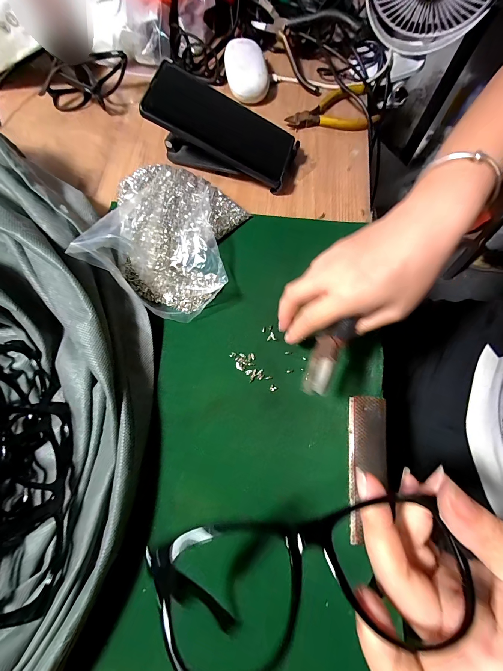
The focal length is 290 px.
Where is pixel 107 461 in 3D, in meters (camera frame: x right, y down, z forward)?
(-0.116, 0.102, 0.233)

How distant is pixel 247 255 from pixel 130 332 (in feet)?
0.492

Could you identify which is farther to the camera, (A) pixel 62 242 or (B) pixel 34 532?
(A) pixel 62 242

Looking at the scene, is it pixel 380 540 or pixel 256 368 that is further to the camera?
pixel 256 368

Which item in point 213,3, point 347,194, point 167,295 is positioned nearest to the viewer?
point 167,295

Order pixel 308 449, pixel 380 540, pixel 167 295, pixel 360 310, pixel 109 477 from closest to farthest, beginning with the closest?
pixel 380 540, pixel 360 310, pixel 109 477, pixel 308 449, pixel 167 295

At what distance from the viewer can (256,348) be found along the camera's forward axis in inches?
11.34

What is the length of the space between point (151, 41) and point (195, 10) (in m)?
0.084

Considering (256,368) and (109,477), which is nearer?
(109,477)

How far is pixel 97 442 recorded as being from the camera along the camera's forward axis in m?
0.248

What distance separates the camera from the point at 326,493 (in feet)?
0.804

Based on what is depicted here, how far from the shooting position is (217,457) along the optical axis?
0.845 ft

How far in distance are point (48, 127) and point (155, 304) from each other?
31.6 cm

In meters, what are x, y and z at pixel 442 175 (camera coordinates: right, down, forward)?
(0.132, -0.111, 0.200)

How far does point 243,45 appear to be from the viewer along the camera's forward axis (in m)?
0.383

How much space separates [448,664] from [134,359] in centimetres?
26.3

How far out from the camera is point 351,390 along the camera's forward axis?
27.5cm

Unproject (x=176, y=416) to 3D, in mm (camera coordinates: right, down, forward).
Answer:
(-71, 76, 271)

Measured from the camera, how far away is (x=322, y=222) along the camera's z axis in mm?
336

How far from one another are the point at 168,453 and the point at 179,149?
34.9 cm

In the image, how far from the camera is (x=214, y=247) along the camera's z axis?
0.307 meters

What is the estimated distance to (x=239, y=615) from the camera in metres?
0.219

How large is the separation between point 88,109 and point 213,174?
0.699ft
